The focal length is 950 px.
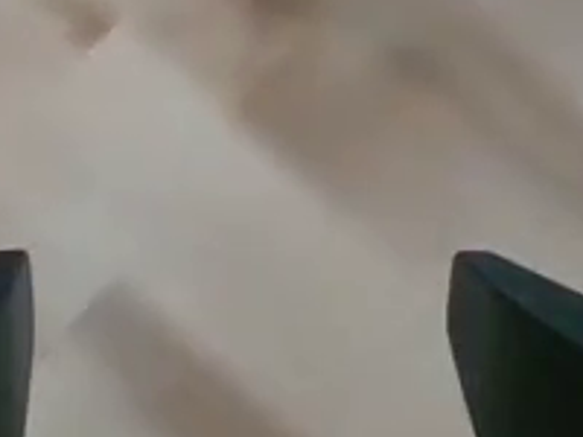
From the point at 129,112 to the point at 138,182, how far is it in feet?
0.06

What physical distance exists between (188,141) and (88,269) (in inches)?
1.51

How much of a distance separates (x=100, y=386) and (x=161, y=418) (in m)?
0.02

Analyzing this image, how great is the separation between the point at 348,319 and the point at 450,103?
5.7cm

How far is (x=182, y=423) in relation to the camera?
0.21 meters

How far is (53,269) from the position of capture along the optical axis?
21.9cm

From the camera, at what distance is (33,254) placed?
0.22 meters

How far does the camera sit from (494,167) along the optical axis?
0.23 meters

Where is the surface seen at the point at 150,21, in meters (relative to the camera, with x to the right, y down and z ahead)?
(-0.035, -0.049, 0.231)

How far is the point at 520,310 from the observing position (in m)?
0.09

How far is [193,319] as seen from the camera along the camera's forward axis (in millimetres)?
218

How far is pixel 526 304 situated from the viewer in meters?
0.09

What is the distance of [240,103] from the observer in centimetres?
22.8

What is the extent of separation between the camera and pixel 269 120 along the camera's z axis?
22.7cm

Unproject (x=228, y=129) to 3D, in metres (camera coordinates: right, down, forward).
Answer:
(-0.016, -0.021, 0.227)

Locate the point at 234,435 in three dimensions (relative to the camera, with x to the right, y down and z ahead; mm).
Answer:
(-13, 47, 214)

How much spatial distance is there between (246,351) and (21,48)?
0.09 m
